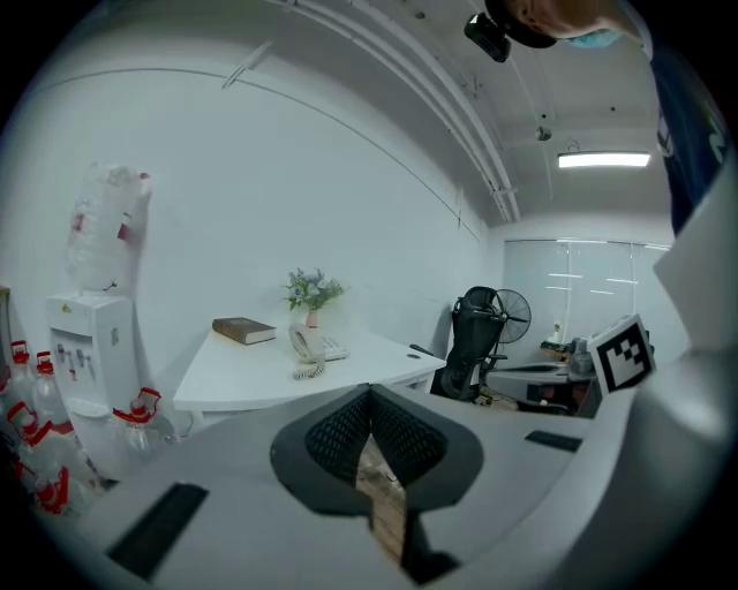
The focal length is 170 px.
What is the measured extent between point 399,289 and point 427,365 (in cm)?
80.2

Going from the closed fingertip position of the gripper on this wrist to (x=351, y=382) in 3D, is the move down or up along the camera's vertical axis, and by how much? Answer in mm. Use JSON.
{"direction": "down", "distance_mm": 183}

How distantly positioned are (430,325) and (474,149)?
201.6 centimetres

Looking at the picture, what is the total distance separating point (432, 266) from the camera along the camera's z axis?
1667 millimetres

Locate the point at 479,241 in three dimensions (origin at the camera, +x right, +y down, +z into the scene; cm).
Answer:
(181.6, -89.9, 247.3)

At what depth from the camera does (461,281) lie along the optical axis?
2.116m

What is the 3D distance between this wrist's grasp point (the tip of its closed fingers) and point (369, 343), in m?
0.794

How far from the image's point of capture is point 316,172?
2.938 feet

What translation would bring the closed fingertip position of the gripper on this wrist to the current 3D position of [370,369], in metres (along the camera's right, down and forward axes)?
(0.005, 0.191, 0.452)

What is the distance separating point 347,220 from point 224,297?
82.0cm

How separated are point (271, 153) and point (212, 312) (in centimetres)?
88.3

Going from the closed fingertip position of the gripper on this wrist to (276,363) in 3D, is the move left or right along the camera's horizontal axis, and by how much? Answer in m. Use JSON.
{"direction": "left", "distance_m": 0.276}

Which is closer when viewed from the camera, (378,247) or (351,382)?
(351,382)

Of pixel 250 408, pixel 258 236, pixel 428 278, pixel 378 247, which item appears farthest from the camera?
pixel 428 278

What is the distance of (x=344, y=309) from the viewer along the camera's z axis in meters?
1.093

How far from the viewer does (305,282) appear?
0.762 metres

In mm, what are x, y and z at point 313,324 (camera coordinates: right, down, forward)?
(-267, 138, 843)

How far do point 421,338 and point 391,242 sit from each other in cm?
95.4

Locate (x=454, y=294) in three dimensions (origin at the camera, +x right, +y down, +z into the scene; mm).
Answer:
(1080, -29, 2007)

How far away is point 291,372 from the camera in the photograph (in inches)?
17.17

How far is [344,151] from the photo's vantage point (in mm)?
984

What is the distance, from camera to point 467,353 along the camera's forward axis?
1126mm

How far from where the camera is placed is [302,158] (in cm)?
83.3

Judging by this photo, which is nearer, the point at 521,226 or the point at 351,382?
the point at 351,382

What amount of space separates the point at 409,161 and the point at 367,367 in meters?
1.769

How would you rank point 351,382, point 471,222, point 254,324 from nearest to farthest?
1. point 351,382
2. point 254,324
3. point 471,222
